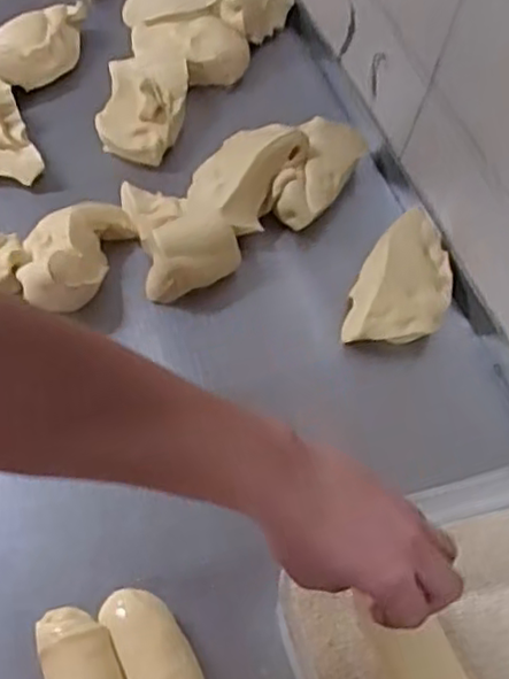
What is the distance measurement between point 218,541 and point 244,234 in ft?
1.020

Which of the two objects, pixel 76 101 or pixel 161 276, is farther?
pixel 76 101

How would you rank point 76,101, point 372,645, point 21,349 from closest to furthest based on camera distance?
point 21,349
point 372,645
point 76,101

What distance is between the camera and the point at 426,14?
756 millimetres

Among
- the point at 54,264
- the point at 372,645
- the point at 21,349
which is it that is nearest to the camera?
the point at 21,349

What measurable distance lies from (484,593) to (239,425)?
311 mm

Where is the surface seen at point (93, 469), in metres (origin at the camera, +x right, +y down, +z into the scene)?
(-0.086, 0.069, 0.390)

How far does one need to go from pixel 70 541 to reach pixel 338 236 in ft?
1.323

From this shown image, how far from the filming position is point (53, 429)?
371mm

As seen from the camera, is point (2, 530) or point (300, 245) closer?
point (2, 530)

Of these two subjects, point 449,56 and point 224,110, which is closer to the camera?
point 449,56

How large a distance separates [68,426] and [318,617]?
0.296 meters

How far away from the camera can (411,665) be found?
1.813ft

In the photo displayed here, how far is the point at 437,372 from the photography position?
0.737 meters

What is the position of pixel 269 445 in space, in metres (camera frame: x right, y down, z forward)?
(0.007, 0.060, 0.425)

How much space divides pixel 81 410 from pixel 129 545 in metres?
0.266

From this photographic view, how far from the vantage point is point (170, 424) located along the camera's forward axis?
0.388 m

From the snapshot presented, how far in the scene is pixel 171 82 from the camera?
0.861 meters

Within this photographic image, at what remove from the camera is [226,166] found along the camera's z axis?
78.3 centimetres

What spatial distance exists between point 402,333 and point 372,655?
289 millimetres

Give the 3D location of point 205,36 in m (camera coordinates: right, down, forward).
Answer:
(-0.062, -0.347, 0.915)

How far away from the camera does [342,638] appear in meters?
0.565

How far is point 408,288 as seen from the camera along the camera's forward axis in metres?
0.726
